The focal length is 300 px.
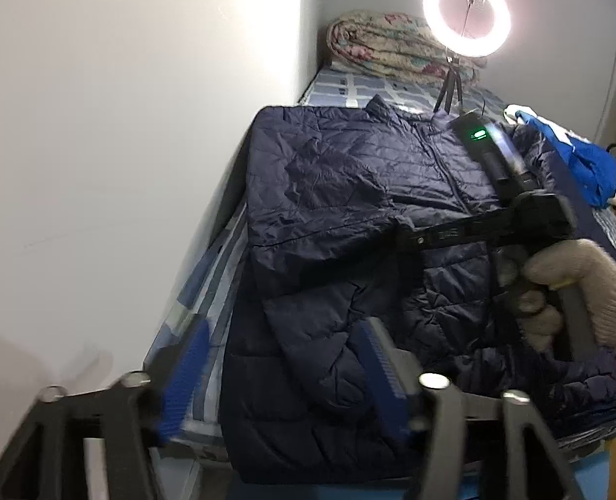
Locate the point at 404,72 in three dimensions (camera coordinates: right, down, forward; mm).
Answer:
(446, -781, 1126)

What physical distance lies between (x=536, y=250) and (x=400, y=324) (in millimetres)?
149

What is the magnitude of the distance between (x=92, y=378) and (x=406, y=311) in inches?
11.20

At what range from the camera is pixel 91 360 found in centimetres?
17.0

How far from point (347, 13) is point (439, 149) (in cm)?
88.9

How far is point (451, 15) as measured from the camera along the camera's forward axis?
0.586 meters

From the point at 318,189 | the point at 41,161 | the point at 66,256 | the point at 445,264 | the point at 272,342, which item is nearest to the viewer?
the point at 41,161

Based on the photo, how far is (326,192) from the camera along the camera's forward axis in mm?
400

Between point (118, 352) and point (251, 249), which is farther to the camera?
point (251, 249)

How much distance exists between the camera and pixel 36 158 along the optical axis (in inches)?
4.25

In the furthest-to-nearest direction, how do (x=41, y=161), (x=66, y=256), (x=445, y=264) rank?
(x=445, y=264), (x=66, y=256), (x=41, y=161)

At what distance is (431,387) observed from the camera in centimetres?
7.3

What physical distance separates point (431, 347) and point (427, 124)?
1.906 feet

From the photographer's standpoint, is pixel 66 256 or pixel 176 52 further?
pixel 176 52

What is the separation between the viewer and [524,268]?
163 mm

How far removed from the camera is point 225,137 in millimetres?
375

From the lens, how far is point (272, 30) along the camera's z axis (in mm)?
480

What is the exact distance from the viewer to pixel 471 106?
3.260 feet

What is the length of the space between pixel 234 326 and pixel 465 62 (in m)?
1.438

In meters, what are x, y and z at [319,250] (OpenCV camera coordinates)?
(0.012, 0.000, 0.313)

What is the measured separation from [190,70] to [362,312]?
297 mm

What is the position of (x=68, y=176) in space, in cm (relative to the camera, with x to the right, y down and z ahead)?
(-14.3, -4.5, 13.6)

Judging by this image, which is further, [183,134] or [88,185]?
[183,134]
